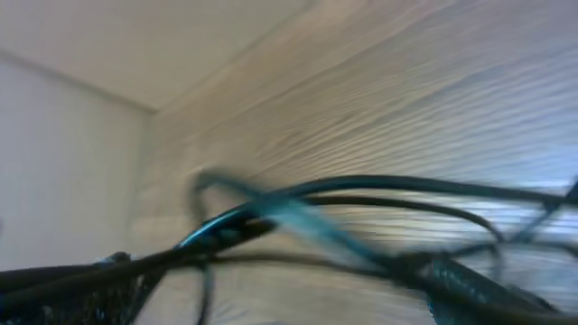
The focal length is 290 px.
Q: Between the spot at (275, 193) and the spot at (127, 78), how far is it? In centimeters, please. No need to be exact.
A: 63 cm
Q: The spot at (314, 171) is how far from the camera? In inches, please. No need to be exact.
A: 17 in
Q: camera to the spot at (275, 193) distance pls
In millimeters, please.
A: 485 mm
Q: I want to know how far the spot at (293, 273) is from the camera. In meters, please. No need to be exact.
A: 0.41 m
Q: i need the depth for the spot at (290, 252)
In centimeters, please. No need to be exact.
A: 43 cm
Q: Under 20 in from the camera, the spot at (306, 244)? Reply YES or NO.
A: YES
